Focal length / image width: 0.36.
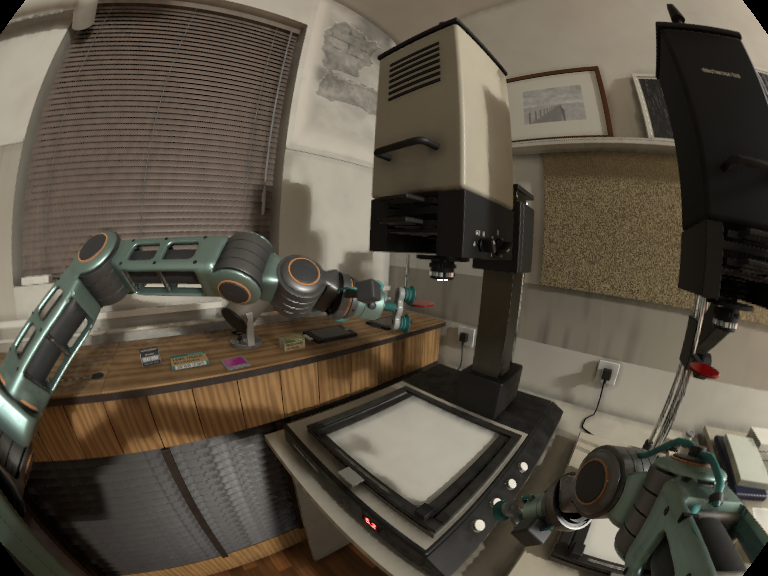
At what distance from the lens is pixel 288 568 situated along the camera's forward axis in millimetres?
680

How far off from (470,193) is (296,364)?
0.645m

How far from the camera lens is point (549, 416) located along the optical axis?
0.686 metres

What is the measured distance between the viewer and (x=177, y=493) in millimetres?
505

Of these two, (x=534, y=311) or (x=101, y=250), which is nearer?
(x=101, y=250)

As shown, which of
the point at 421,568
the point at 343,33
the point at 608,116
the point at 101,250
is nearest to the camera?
the point at 101,250

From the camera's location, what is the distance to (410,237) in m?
0.510

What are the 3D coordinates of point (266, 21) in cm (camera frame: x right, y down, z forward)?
(-55.9, -126.9, 79.5)

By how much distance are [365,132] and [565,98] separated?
0.941 metres

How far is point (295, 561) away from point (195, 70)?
6.875 feet

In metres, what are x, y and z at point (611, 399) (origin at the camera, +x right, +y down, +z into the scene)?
(0.825, 0.404, 0.709)

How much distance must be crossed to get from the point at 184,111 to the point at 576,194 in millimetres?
1497

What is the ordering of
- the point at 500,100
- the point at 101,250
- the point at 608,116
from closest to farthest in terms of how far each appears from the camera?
the point at 101,250 < the point at 500,100 < the point at 608,116

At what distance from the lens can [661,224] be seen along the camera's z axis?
21.87 inches

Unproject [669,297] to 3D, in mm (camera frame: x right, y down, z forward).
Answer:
(920, 31, 553)

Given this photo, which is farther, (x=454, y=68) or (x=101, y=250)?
(x=454, y=68)

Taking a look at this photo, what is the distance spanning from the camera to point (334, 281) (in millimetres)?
368

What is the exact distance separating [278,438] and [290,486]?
0.317 meters

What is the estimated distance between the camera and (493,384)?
684mm

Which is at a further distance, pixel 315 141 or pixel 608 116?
pixel 315 141

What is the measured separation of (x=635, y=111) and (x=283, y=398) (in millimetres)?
1541

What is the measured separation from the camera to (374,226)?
1.602 feet

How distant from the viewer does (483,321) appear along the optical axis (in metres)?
0.729
